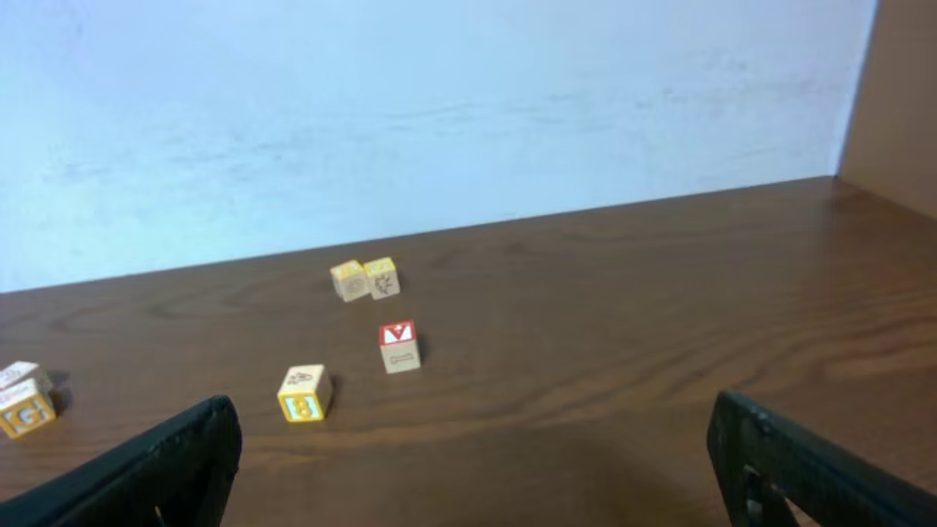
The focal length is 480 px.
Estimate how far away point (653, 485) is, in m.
0.29
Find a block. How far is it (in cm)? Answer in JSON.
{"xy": [303, 394], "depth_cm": 35.4}
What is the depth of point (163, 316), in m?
0.53
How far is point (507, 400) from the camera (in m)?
0.36
